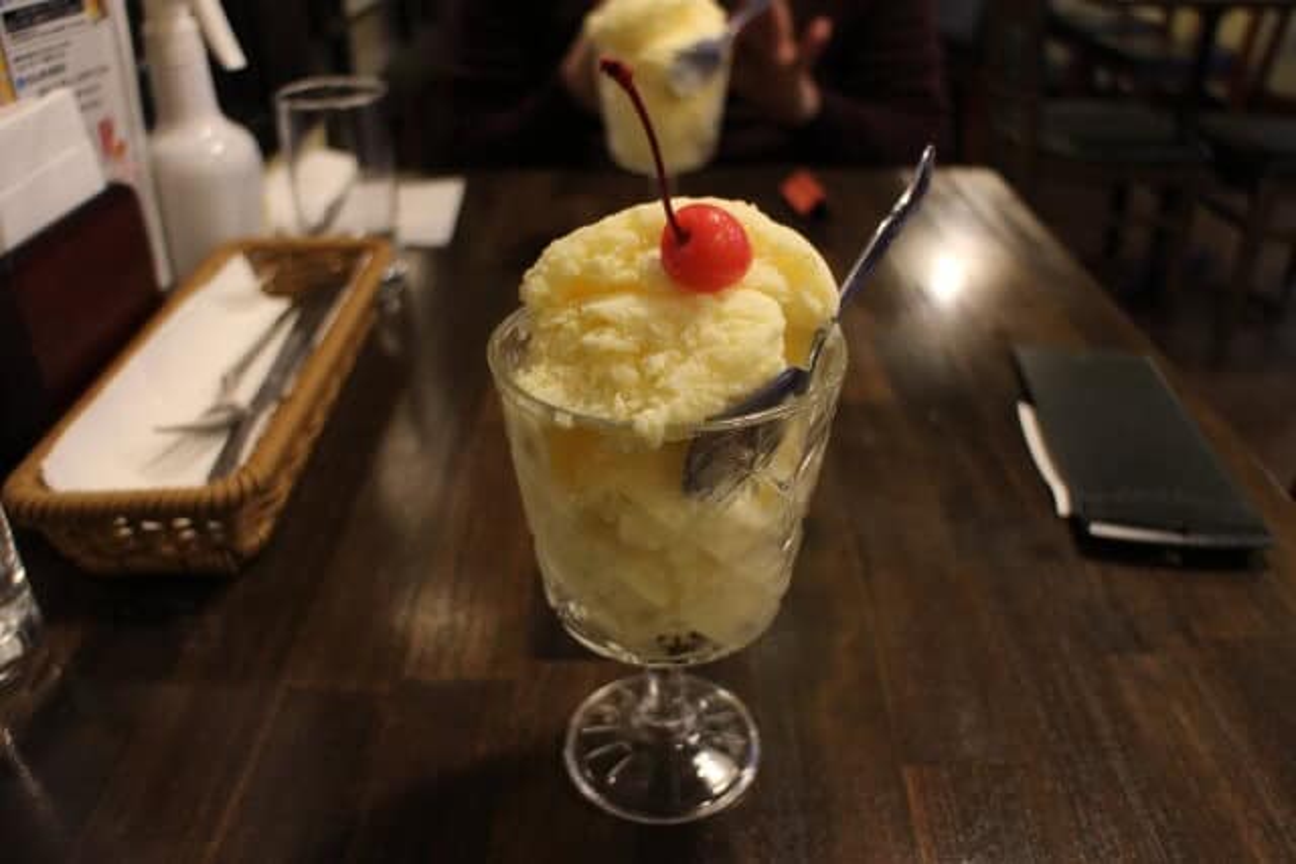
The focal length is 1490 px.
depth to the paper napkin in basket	55.0cm
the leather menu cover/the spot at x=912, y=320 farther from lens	the spot at x=912, y=320
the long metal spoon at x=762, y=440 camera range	35.6cm
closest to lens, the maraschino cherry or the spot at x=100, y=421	the maraschino cherry
